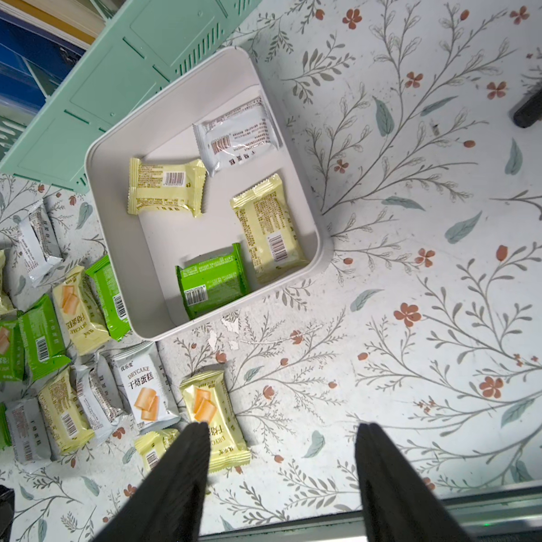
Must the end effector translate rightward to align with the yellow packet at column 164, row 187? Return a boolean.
False
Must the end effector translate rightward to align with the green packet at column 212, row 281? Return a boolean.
False
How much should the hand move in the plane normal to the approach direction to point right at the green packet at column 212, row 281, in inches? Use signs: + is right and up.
-2.8, -2.1
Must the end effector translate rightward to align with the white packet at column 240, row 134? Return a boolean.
False
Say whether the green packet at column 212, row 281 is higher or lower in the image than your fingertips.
Higher
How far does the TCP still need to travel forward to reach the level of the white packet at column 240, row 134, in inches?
9.6
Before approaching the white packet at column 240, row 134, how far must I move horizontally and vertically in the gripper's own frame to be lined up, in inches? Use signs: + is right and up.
-1.8, 2.5
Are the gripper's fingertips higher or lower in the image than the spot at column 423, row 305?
Lower
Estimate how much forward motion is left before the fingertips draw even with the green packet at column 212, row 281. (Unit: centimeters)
19.0
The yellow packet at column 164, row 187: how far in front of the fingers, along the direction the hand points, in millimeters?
245
